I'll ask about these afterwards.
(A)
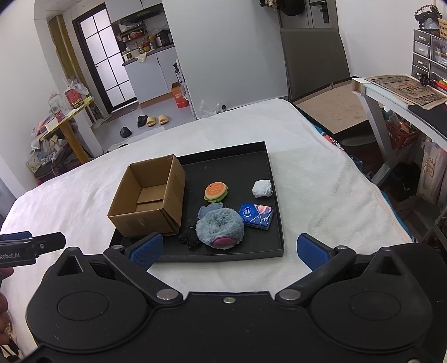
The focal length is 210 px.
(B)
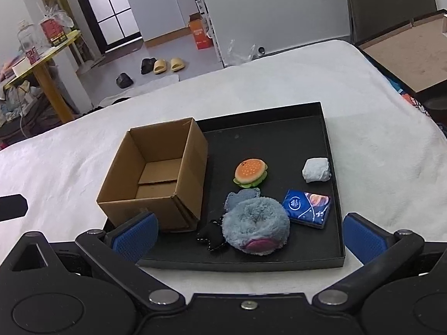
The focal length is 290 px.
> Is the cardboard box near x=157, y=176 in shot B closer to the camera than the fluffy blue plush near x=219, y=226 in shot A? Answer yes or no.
No.
